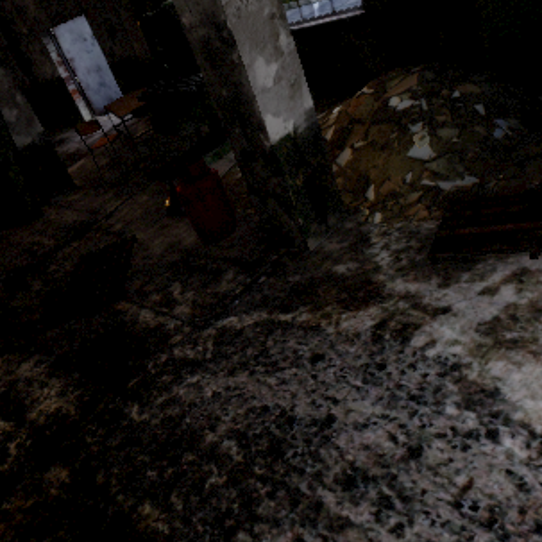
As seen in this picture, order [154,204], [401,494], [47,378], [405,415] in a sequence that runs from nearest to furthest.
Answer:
1. [401,494]
2. [405,415]
3. [47,378]
4. [154,204]

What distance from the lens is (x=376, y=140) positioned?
5843mm

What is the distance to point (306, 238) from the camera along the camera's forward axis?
527cm

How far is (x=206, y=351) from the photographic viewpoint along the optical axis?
4576 mm

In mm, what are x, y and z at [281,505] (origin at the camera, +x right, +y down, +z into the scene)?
(54, 1318, 3117)

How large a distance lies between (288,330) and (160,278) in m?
2.02

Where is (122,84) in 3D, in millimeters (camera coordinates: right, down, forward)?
(-3192, -3879, 12272)

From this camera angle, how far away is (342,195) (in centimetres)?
597

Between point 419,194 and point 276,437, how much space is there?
2794 mm

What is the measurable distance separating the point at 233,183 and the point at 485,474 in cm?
516

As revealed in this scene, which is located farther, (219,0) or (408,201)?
(408,201)

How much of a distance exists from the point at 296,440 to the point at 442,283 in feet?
5.38

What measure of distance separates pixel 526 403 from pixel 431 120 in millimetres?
3231

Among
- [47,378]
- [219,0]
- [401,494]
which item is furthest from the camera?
[47,378]

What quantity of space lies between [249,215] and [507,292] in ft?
10.2

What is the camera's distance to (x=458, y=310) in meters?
4.02

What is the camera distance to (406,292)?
4.36 meters

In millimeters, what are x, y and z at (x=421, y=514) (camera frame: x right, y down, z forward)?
(732, 1212, 2838)

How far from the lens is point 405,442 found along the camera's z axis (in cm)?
323

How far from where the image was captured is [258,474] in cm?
335

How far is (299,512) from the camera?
3046 mm

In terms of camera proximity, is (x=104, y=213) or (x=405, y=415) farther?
(x=104, y=213)

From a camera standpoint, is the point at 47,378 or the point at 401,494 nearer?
the point at 401,494
